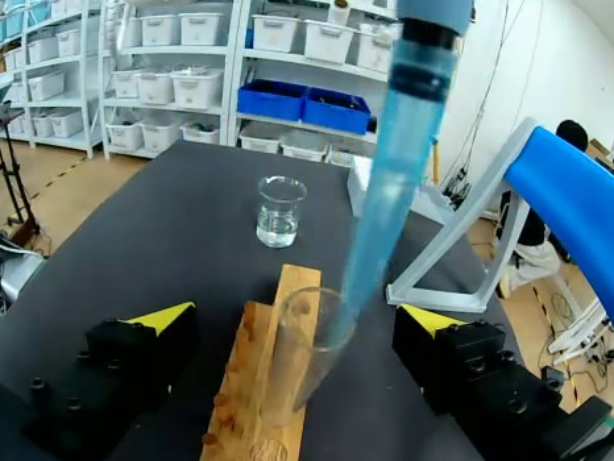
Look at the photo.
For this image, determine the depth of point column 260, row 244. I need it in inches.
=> 15.6 in
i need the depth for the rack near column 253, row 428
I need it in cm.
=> 13.5 cm
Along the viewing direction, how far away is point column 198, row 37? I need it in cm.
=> 139.3 cm
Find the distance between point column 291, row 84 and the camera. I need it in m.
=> 1.984 m
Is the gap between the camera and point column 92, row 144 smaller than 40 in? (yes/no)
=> No
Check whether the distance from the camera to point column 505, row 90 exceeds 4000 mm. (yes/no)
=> No
